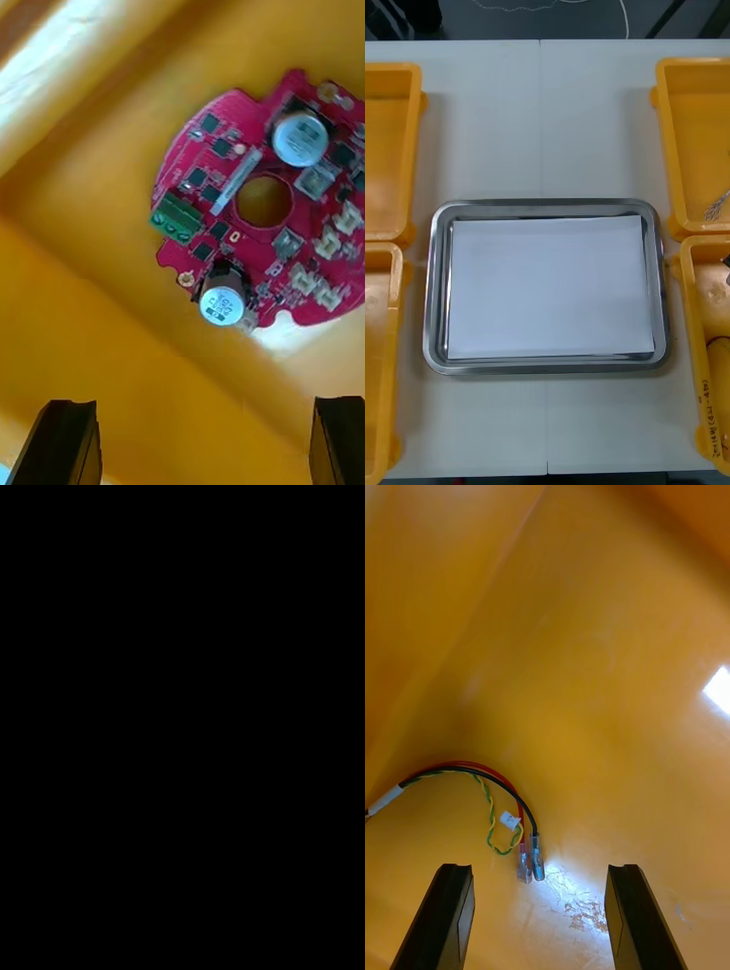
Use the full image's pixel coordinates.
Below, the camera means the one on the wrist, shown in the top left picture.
**Distance from camera to the point at <180, 320>: does it exceed 9 centimetres?**
Yes.

**From the point at <47, 320>, how far is the circuit board @ <297, 252>, in cm?**
They're about 8.8 centimetres apart.

**Which lies at a shorter distance from the camera: the circuit board @ <297, 252> or the point at <12, 430>?**
The point at <12, 430> is nearer.

**Is the gap between the camera and the point at <47, 272> smaller than 38 centimetres?**
Yes.

**distance the point at <170, 87> and the point at <116, 188>
[cm]**
Estimated: 4.2 centimetres.

